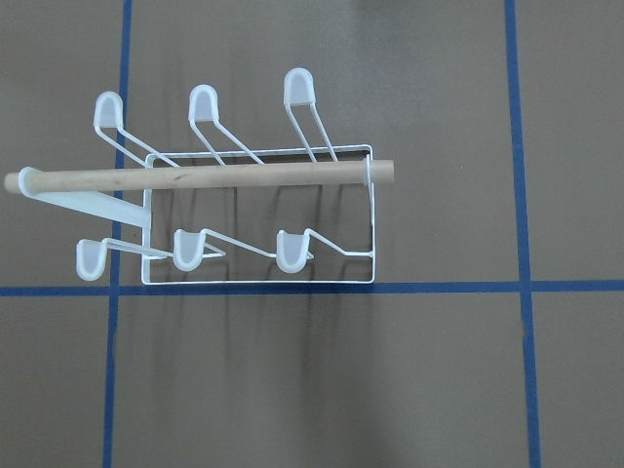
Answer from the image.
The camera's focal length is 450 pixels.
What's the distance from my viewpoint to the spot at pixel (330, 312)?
Its depth is about 42.9 cm.
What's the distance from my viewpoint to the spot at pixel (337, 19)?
Its depth is about 45.9 cm.
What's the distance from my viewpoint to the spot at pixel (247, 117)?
Its depth is about 46.1 cm.
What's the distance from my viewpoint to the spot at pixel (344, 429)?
Its depth is about 41.7 cm.
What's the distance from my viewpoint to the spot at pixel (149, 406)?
Its depth is about 44.2 cm.
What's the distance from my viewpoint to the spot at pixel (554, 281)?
Its depth is about 40.6 cm.
